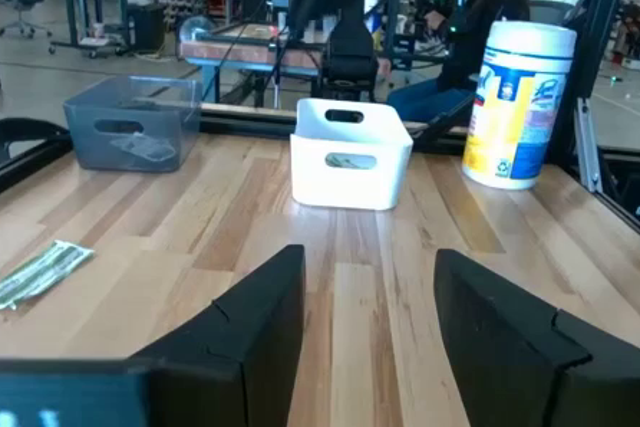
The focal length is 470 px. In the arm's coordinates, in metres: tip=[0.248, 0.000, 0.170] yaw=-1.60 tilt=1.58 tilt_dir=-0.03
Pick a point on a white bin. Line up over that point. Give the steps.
White bin: at (342, 164)
Where the gripper would land: below the picture
Gap right in the picture ≈ 0.001 m
Gap up in the picture ≈ 0.408 m
Picture right, in the arm's axes = (cos(yaw), sin(yaw)) = (cos(-1.60), sin(-1.60)) = (-0.029, -1.000)
Picture up, in the arm's axes = (-sin(yaw), cos(yaw)) = (1.000, -0.029)
Move = gap right × picture right + gap up × picture up = 0.001 × (-0.029, -1.000) + 0.408 × (1.000, -0.029) = (0.408, -0.013) m
New position = tip + move = (0.248, 0.000) + (0.408, -0.013) = (0.656, -0.013) m
Distance to move = √(0.408² + (-0.013)²) = 0.408 m
Lined up before moving (within 0.02 m)? 0.408 ≥ 0.02, so no
